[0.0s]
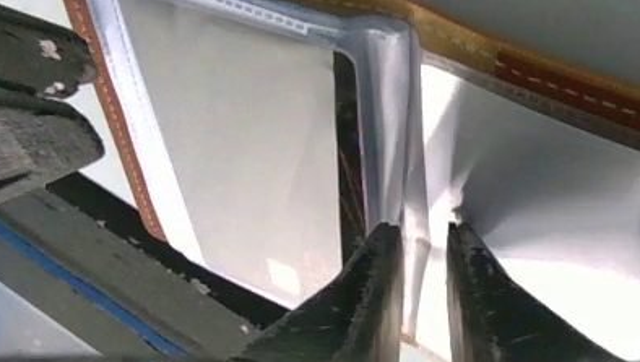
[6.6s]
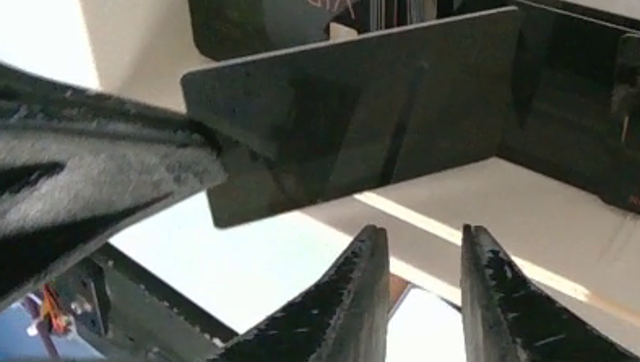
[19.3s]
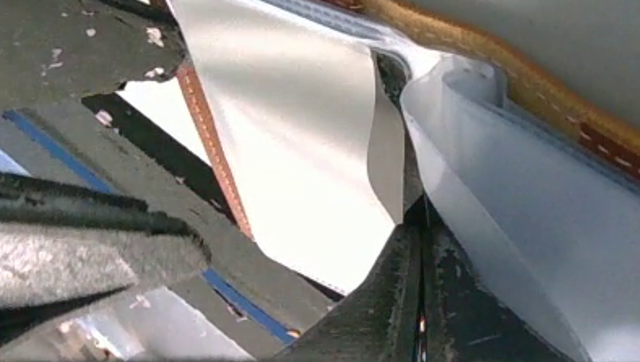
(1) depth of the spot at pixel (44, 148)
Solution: about 304 millimeters
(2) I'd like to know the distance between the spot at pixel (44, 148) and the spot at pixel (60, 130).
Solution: about 32 millimeters
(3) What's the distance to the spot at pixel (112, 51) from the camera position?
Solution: about 150 millimeters
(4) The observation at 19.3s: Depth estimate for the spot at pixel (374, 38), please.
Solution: about 110 millimeters
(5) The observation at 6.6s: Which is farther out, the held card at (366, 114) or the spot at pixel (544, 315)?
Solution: the held card at (366, 114)
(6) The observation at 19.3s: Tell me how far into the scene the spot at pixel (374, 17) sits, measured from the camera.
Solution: about 110 millimeters
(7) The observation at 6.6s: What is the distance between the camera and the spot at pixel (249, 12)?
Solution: about 239 millimeters
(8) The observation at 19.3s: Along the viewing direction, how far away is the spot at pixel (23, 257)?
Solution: about 113 millimeters
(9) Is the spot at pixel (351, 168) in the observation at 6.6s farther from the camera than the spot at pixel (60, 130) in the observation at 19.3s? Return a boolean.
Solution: false
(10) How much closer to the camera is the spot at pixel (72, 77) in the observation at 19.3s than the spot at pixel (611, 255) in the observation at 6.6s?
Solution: 28 millimeters
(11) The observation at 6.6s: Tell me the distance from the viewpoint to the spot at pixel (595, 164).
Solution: about 192 millimeters
